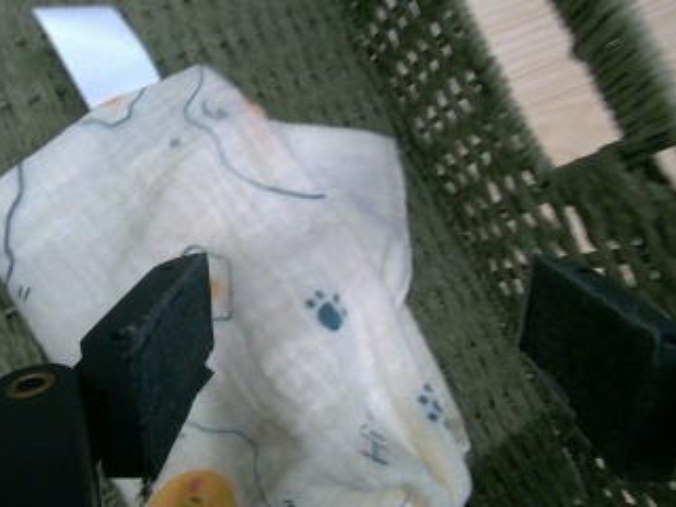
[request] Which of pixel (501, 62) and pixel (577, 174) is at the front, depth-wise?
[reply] pixel (577, 174)
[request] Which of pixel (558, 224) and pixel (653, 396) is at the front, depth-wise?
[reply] pixel (653, 396)
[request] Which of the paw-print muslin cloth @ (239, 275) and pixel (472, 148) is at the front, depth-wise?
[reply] the paw-print muslin cloth @ (239, 275)
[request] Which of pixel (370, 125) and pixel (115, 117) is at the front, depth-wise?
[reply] pixel (115, 117)
